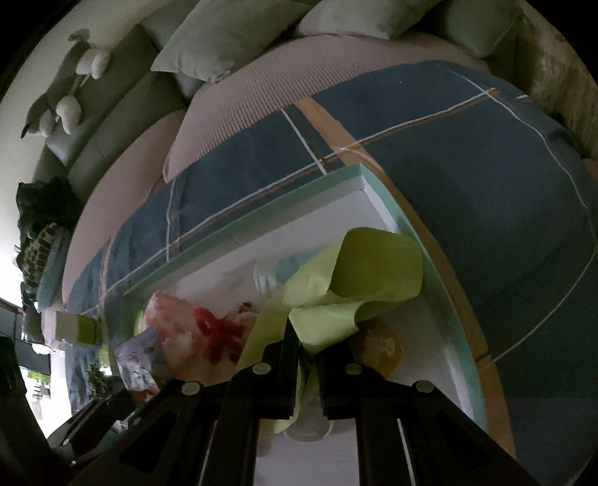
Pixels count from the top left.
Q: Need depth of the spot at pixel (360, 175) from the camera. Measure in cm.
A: 16.4 cm
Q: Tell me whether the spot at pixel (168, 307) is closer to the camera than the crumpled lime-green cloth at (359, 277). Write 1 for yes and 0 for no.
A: 0
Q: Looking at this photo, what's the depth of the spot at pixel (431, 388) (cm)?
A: 6.2 cm
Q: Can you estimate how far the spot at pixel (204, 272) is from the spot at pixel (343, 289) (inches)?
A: 5.7 in
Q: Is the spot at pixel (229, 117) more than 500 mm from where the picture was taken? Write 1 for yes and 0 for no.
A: 0
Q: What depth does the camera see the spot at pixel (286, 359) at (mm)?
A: 85 mm
